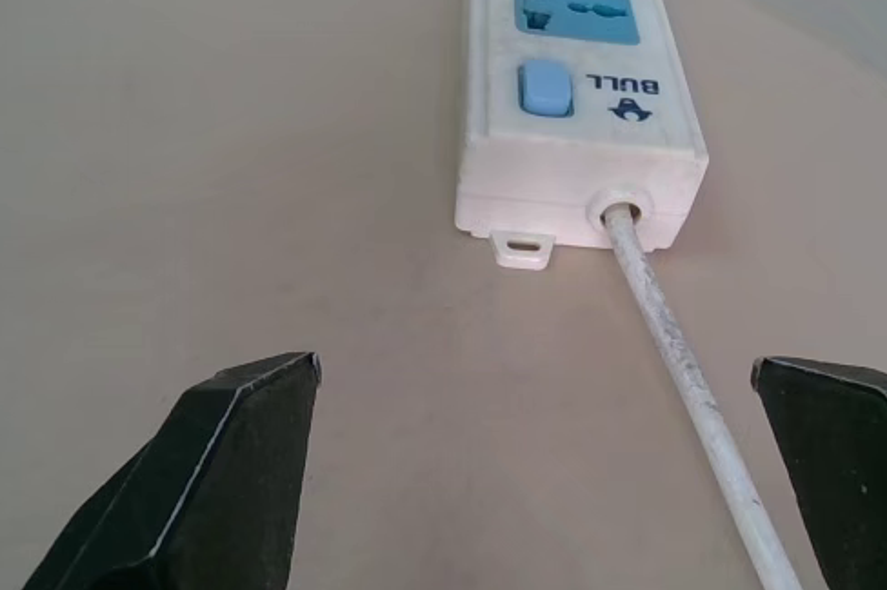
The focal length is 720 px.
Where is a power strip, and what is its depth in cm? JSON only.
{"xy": [582, 117], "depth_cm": 17.7}
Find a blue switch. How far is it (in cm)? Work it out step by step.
Pixel: (546, 80)
Endpoints: (520, 88), (571, 88)
Apparent size = 571 - 520 = 51 px
Real size ~ 1.3 cm
Depth = focal length * real size / apparent size = 720 * 1.3 / 51 = 18.4 cm
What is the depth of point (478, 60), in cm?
18.8
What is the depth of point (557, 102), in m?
0.174
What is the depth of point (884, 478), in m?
0.074
